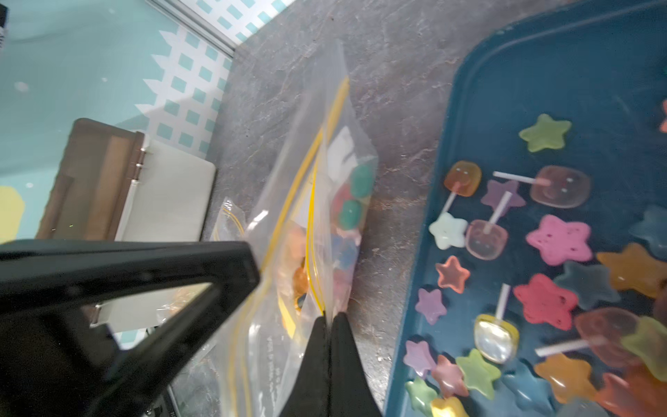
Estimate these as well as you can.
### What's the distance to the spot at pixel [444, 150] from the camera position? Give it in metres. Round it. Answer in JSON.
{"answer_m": 0.19}

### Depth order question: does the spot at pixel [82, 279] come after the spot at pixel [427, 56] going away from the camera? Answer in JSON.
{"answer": false}

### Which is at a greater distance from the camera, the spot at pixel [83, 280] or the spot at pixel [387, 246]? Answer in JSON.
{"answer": "spot at pixel [387, 246]"}

